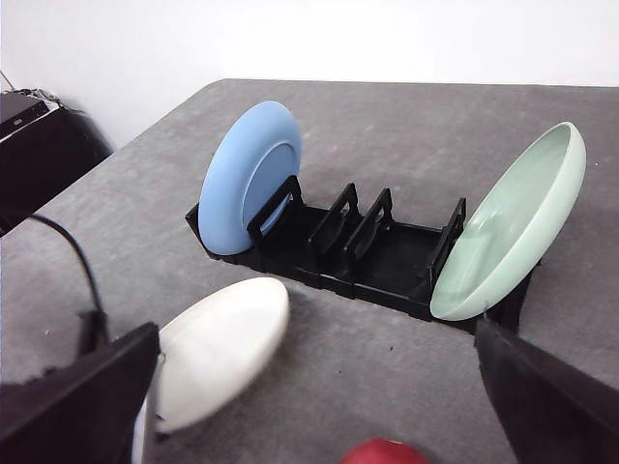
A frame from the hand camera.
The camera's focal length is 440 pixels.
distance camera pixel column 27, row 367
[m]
0.550 meters
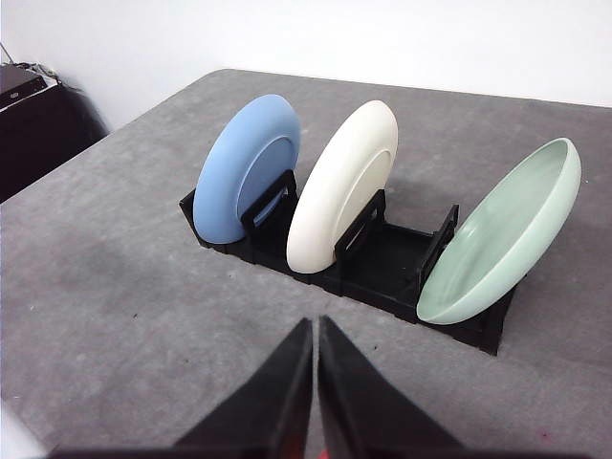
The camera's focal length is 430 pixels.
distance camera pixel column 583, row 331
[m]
0.408 meters
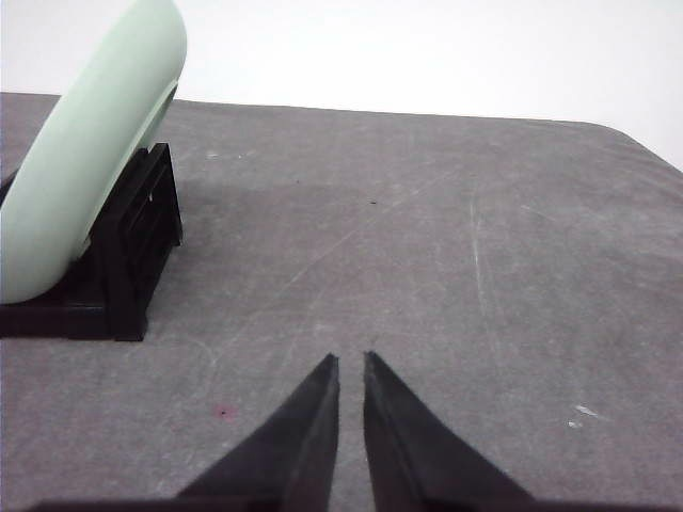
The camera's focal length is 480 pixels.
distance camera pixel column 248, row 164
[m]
0.510 meters
